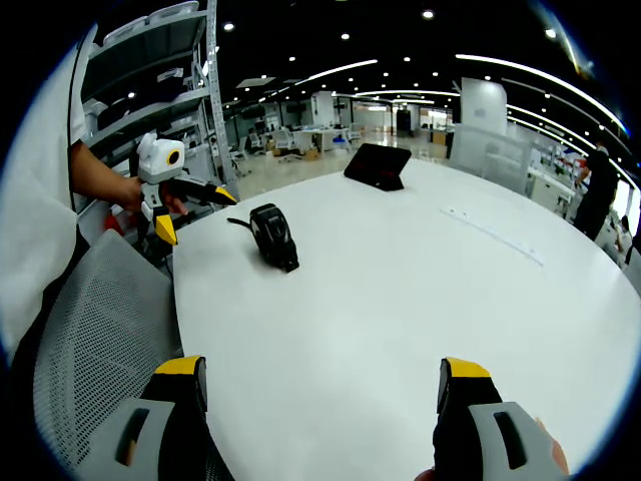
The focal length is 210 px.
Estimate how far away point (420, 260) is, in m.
0.31
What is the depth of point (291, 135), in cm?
421.4
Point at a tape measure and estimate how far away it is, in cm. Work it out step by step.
Position in the image: (275, 235)
Opposite edges: (250, 212), (299, 263)
Apparent size = sqrt((299 - 250)^2 + (263 - 212)^2) = 71 px
Physical size: about 11.4 cm
Distance = focal length * physical size / apparent size = 210 * 11.4 / 71 = 33.7 cm
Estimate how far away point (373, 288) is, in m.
0.28
